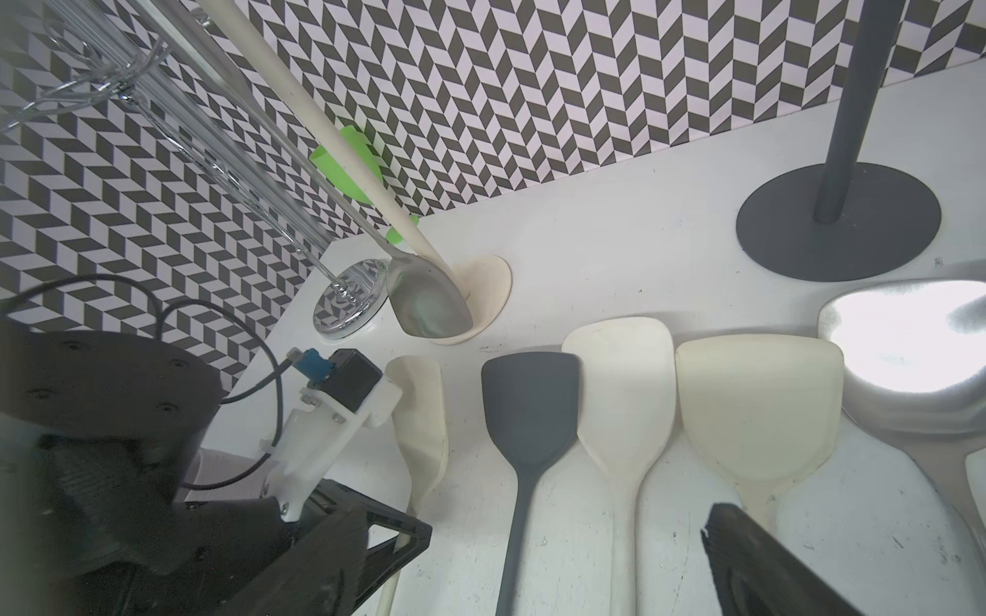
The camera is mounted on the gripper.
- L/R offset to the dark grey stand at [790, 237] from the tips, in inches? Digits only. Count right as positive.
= +9.5
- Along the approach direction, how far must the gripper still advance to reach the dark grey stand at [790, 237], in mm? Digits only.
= 243
